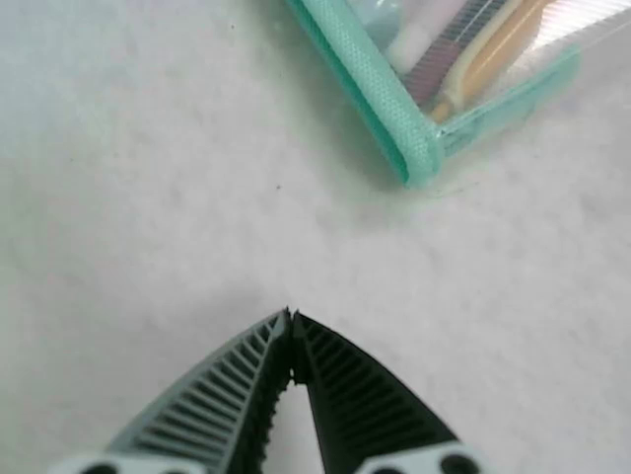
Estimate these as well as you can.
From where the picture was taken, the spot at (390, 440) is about 8.3 cm away.
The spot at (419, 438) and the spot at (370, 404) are 1.2 cm apart.
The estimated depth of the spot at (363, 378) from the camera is 9.8 cm.
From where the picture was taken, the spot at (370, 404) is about 9.1 cm away.
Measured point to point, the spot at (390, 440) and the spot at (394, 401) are 0.9 cm apart.
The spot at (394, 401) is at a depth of 9.0 cm.
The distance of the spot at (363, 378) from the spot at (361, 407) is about 0.8 cm.
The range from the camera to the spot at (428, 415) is 8.6 cm.
